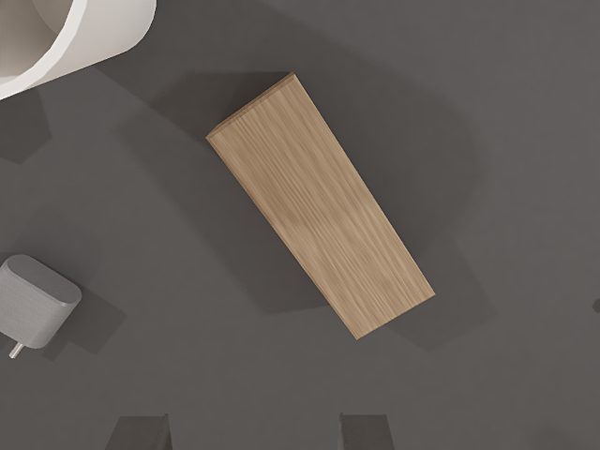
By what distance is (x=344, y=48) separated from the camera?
0.211 m

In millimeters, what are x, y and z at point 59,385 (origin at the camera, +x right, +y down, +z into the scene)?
(-144, 96, 271)

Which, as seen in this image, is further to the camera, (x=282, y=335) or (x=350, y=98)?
(x=282, y=335)

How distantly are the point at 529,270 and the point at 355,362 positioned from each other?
113 millimetres

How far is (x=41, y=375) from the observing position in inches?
10.54

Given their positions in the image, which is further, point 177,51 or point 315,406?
point 315,406

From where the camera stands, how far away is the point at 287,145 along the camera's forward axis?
18.8cm

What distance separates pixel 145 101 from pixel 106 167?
3.9 centimetres

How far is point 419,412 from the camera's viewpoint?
28.8cm

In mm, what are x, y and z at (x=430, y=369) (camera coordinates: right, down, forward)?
(80, 89, 276)

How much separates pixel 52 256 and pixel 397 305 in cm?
18.2

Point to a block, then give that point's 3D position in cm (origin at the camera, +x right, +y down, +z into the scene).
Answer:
(320, 206), at (0.9, -0.8, 19.8)

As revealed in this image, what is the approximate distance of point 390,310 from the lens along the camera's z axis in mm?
217

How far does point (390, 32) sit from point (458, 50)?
0.111 ft

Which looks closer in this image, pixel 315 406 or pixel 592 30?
pixel 592 30

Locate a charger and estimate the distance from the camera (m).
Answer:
[33, 302], 0.228 m

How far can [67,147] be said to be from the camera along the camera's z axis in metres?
0.222

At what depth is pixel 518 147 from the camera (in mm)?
230

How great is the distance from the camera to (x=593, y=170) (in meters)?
0.236
